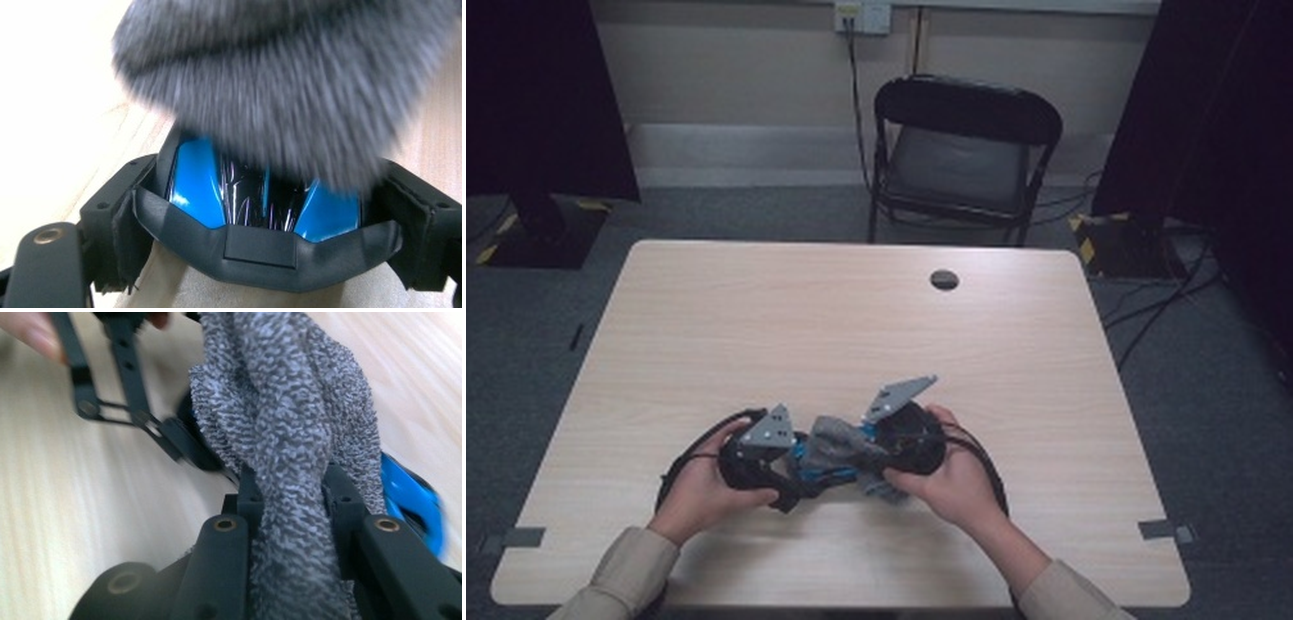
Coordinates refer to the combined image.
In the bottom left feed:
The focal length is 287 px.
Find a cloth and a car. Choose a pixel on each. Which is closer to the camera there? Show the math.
Cloth: pixel (294, 403), depth: about 8.2 cm
Car: pixel (408, 502), depth: about 11.9 cm
Compare the depths: 8.2 < 11.9
Closer: cloth
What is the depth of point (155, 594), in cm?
5.6
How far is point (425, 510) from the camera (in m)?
0.128
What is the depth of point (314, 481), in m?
0.079
